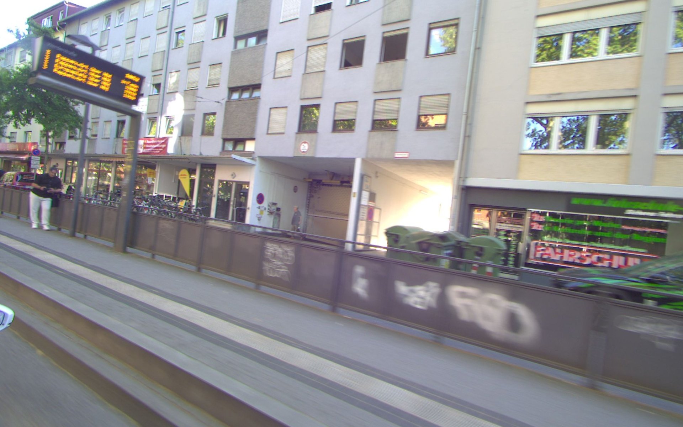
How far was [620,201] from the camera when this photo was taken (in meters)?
10.4

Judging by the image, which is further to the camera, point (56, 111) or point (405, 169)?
point (56, 111)

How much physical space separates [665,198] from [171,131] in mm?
24268

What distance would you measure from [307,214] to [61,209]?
547 inches

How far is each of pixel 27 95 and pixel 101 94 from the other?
20844mm

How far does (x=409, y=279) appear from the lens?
4.17 m

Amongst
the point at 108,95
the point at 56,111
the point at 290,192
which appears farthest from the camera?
the point at 56,111

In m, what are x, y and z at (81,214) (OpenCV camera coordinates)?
(-6.38, -0.21, 8.55)

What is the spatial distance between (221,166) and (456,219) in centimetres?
1329

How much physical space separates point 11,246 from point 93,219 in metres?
2.21

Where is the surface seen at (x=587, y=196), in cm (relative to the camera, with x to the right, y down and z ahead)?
(747, -78, 1073)

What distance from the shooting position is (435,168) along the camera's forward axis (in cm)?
1492

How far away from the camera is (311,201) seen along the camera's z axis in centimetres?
2256

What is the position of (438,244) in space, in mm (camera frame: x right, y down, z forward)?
(2373, 520, 8734)

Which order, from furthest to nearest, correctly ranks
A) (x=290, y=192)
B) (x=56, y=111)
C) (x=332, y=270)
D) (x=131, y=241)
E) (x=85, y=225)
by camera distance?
(x=56, y=111) > (x=290, y=192) > (x=85, y=225) > (x=131, y=241) > (x=332, y=270)

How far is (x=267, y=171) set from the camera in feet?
62.2

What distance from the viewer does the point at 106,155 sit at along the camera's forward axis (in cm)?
2323

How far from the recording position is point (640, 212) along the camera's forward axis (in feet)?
33.1

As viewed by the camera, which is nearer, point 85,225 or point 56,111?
point 85,225

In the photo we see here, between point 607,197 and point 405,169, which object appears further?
point 405,169

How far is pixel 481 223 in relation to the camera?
15.1m

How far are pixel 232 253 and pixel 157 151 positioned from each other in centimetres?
1795

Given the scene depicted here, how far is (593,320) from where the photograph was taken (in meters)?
3.24
